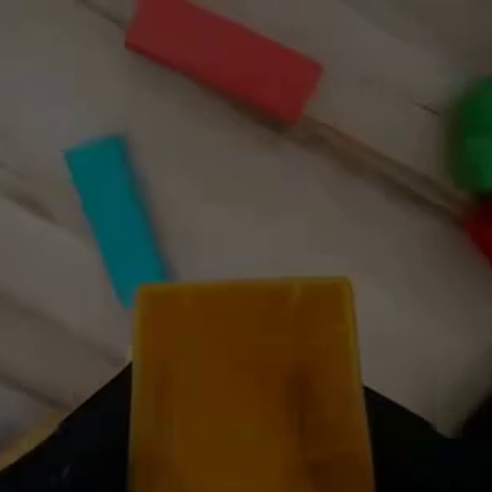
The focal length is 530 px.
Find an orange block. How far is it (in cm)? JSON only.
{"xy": [250, 448], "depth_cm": 6.8}
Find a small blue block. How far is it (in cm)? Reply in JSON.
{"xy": [99, 159], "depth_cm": 22.4}
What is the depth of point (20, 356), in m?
0.274
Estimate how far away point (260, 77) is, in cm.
20.8
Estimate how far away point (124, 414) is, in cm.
7.8
